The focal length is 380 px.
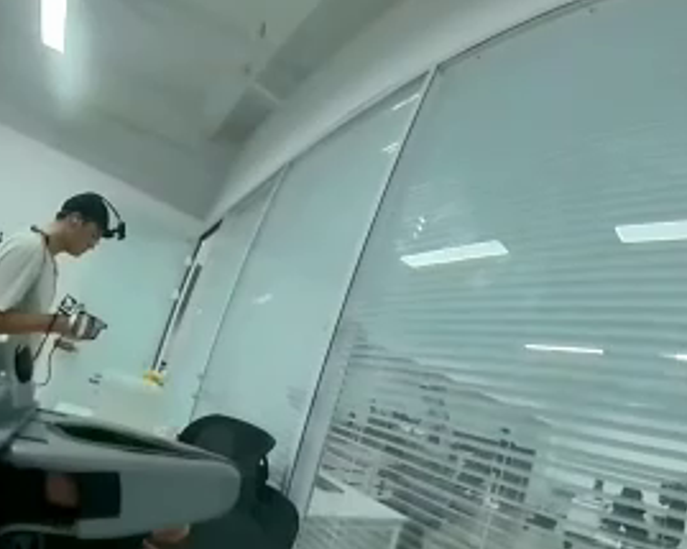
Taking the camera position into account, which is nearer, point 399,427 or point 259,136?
point 399,427

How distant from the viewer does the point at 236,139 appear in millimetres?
3937

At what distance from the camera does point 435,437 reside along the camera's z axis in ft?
1.895

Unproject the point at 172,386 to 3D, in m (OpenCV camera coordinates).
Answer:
(-1.053, 0.623, 2.277)

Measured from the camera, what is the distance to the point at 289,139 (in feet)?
7.613

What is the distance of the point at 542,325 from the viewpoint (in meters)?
0.510

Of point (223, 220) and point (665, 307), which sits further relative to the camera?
point (223, 220)

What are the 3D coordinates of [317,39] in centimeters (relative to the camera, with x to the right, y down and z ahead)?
(-22.3, -155.4, 256.3)

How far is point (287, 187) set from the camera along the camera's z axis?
192.7cm

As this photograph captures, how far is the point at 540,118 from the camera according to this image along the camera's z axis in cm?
73.1

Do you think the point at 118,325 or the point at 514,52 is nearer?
the point at 514,52

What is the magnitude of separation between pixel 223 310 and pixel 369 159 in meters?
1.067

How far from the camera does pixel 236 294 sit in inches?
72.51

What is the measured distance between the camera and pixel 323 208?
1.405m

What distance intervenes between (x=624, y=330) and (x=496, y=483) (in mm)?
279

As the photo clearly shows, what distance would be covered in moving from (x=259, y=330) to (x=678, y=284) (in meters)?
1.265

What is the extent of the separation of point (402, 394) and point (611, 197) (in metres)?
0.496
